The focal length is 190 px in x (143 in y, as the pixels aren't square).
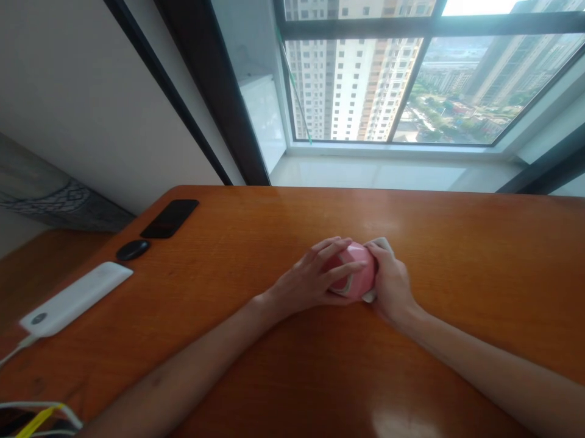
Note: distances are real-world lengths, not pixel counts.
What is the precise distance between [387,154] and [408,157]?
23.8 cm

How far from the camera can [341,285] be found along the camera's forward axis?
27.3 centimetres

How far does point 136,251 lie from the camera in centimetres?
47.5

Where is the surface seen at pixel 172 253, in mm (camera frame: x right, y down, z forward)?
(-267, 103, 464)

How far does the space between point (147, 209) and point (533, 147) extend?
2.72 meters

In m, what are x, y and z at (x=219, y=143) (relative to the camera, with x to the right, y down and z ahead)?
(-0.198, -0.277, 0.545)

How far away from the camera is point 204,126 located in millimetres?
480

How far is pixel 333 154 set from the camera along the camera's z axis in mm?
1929

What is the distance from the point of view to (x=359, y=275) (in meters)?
0.25

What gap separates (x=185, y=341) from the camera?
33.3cm

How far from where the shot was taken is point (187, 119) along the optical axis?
0.44 meters

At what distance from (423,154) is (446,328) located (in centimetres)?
218.3

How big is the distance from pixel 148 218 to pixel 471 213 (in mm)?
856

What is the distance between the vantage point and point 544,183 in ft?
1.66

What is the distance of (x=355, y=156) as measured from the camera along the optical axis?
6.139ft

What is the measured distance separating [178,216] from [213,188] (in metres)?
0.16

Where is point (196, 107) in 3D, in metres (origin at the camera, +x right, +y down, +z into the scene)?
(-0.212, -0.333, 0.446)

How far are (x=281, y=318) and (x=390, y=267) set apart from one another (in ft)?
0.64
